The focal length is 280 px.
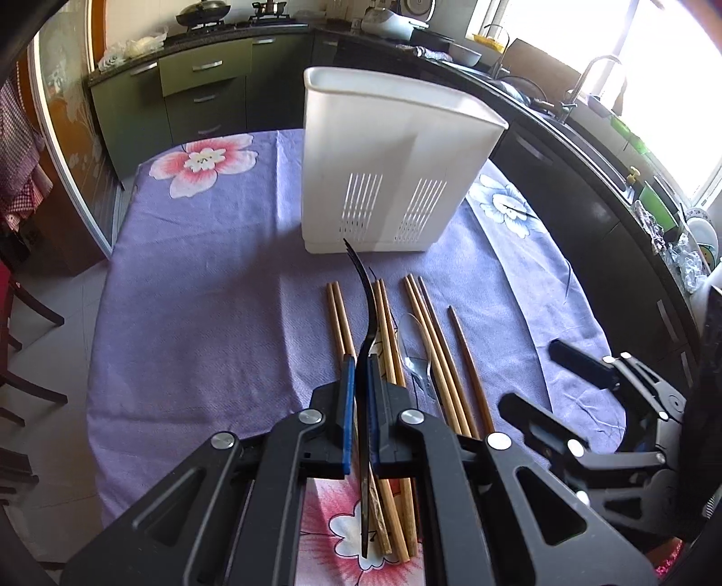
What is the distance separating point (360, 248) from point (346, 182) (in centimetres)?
8.3

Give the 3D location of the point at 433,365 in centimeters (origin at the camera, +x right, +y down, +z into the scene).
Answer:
(6.2, 5.8, 21.9)

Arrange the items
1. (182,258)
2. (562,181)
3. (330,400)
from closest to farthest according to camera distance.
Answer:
(330,400) → (182,258) → (562,181)

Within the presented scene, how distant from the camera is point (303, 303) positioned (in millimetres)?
230

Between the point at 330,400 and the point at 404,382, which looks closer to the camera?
the point at 330,400

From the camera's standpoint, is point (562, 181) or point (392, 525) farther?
point (562, 181)

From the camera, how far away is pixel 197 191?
0.278m

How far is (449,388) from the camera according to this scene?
0.691ft

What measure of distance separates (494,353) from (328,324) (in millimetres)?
158

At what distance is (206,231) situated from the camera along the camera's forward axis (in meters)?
0.251

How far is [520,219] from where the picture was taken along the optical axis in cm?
36.4

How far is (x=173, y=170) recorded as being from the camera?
295 millimetres

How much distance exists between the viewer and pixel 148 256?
223mm

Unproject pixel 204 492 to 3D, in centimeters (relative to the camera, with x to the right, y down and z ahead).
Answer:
(-3.5, 4.5, 4.4)

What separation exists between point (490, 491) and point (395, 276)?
222mm

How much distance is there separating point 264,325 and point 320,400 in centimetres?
14.1

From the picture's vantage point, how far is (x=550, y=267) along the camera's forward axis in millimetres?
323

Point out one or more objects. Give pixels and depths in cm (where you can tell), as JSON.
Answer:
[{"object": "black plastic fork", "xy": [368, 298]}, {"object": "clear plastic spoon", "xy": [413, 334]}, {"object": "white slotted utensil holder", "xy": [397, 171], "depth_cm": 18.4}]
